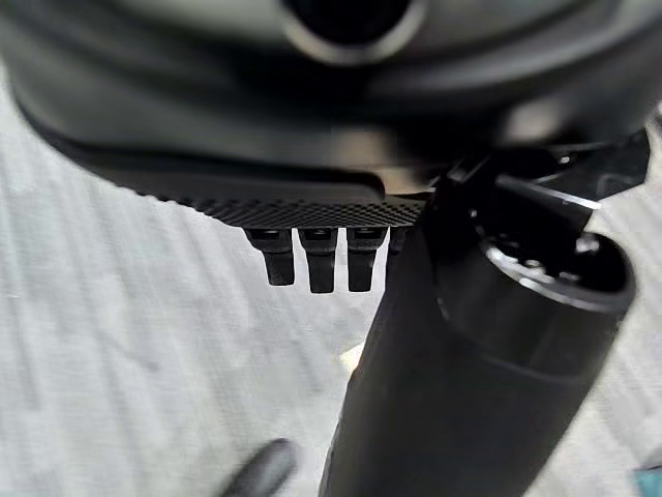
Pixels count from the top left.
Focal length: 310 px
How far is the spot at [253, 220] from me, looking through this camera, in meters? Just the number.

0.095

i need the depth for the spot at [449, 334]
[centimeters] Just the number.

6.1

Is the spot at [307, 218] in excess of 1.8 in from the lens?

yes

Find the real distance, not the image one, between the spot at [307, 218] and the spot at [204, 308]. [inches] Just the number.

27.2

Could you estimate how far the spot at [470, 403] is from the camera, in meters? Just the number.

0.061

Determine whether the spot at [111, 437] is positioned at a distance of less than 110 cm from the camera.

yes

